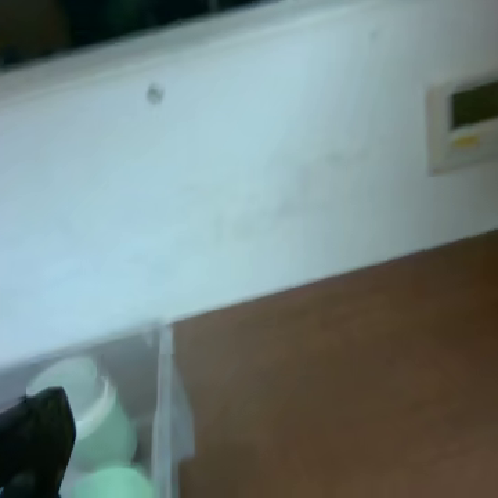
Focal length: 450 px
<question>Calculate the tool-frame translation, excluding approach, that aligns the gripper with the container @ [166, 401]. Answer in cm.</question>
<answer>Left 10.9cm and down 21.8cm</answer>
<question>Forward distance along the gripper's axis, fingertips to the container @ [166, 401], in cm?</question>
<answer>~23.1cm</answer>
